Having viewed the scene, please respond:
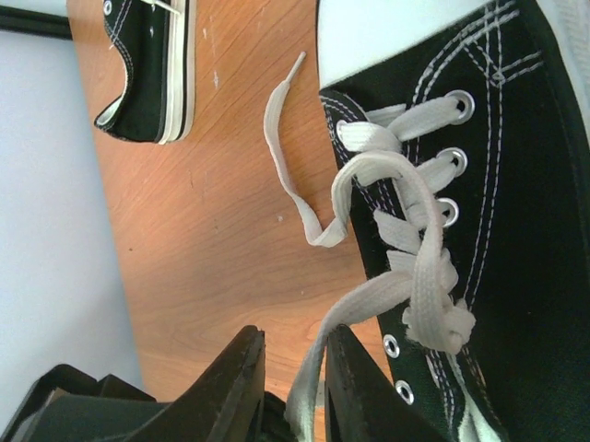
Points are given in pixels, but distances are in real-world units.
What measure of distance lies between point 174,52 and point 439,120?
243 mm

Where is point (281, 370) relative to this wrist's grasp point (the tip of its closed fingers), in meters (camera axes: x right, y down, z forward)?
(-0.011, 0.075, 0.165)

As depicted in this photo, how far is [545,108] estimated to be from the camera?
0.095m

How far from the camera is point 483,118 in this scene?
103 mm

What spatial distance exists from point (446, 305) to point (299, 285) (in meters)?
0.145

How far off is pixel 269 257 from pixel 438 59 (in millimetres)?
174

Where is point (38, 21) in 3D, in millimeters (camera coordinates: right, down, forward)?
(-455, -352, 633)

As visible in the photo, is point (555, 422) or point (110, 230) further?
point (110, 230)

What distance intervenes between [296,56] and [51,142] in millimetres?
600

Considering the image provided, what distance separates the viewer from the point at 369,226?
0.438 feet

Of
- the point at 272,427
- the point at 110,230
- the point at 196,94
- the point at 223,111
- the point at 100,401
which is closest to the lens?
the point at 272,427

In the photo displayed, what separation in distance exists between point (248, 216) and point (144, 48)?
0.152m

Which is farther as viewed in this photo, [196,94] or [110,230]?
[110,230]

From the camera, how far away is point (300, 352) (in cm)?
24.0

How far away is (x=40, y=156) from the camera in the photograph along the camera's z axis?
0.608 meters

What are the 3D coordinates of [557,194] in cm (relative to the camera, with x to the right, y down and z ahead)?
(7.0, -0.7, 9.6)

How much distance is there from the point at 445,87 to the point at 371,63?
0.091 ft

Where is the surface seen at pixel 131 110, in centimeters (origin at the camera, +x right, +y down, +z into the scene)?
(-13.1, -8.8, 28.5)

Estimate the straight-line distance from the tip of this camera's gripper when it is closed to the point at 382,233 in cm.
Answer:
4.3

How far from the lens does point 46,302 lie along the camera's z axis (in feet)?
1.864

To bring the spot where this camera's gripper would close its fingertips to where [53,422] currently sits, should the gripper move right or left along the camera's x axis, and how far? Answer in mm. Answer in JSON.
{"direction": "left", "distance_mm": 75}

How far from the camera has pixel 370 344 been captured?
0.619 feet

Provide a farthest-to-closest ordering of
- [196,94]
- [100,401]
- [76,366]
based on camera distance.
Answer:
1. [76,366]
2. [196,94]
3. [100,401]

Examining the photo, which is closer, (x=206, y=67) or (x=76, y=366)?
(x=206, y=67)

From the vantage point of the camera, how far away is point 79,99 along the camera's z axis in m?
0.664

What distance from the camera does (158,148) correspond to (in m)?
0.383

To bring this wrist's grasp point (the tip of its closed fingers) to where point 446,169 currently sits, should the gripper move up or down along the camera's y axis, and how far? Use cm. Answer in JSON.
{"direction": "up", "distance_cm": 4.9}
